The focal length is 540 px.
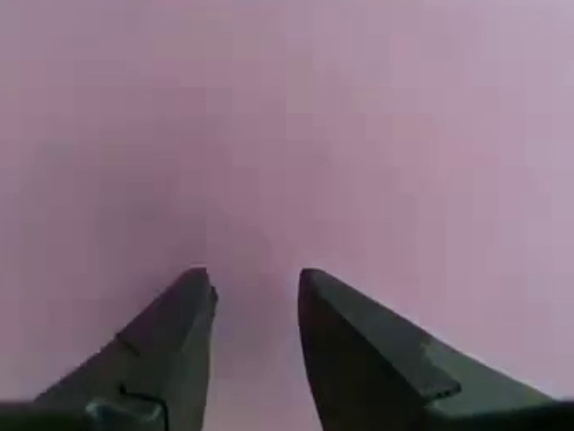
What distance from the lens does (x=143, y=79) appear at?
0.105 m

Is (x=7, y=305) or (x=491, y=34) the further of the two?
(x=491, y=34)

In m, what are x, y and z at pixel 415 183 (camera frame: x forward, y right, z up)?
(0.126, 0.028, 0.007)

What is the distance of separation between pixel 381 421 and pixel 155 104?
7.1cm

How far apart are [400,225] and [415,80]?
0.033m

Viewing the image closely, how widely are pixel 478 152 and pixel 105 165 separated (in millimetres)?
84

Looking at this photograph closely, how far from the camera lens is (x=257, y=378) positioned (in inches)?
4.55

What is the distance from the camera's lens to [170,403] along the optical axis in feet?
0.197

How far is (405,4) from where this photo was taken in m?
0.123

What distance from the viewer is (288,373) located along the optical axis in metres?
0.118

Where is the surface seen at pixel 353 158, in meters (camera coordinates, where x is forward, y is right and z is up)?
(0.121, 0.014, 0.012)

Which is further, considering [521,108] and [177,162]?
[521,108]

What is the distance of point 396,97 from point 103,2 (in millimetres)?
66

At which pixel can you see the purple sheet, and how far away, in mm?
(207, 84), 110 mm

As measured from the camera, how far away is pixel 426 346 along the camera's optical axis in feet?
0.249

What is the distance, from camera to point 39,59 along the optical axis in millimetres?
98

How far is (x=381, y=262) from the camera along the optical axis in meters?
0.124
